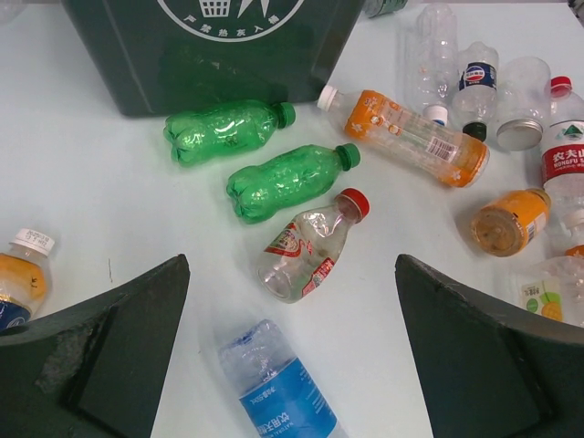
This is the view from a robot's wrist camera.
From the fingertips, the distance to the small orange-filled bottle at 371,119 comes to 32.7 cm.
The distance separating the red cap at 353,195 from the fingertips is 27.0 cm.
